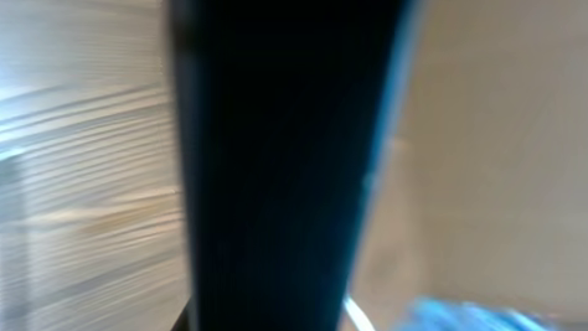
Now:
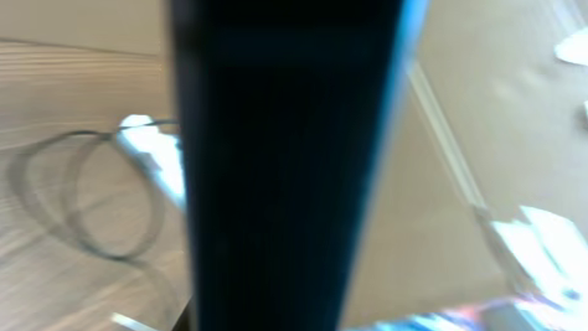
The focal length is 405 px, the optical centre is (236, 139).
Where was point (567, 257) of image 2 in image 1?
out of view
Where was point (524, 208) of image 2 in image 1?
out of view
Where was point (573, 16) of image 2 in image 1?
out of view
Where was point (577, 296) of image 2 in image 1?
out of view
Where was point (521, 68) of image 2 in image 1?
out of view
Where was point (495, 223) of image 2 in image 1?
out of view
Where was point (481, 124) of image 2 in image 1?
out of view
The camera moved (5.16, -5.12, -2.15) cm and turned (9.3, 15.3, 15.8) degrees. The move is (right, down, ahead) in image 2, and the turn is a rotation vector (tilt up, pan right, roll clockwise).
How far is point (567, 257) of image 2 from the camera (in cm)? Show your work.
Match in image 1: out of view, so can't triangulate
Estimated depth ~ 87.4 cm
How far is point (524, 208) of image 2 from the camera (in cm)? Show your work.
Match in image 1: out of view, so can't triangulate
Estimated depth ~ 90.2 cm
